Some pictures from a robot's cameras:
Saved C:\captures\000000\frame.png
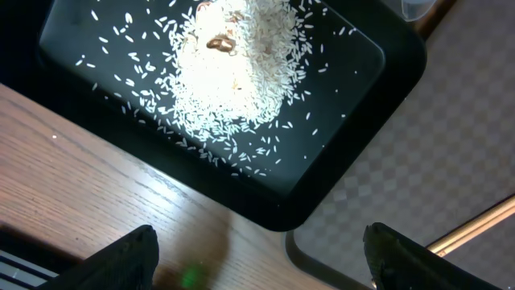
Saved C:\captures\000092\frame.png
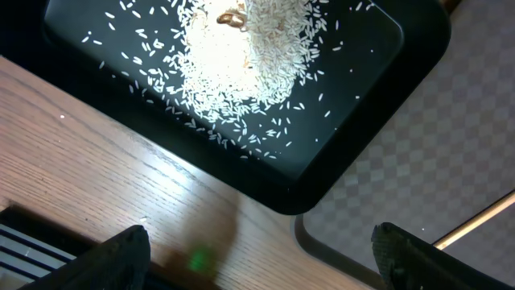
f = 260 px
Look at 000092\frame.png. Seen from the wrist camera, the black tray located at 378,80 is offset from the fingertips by 10.0 cm to the right.
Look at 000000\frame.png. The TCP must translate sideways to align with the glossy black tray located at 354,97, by 8.3 cm to the right.
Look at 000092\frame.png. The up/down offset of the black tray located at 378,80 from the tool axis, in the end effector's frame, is 2.5 cm up.
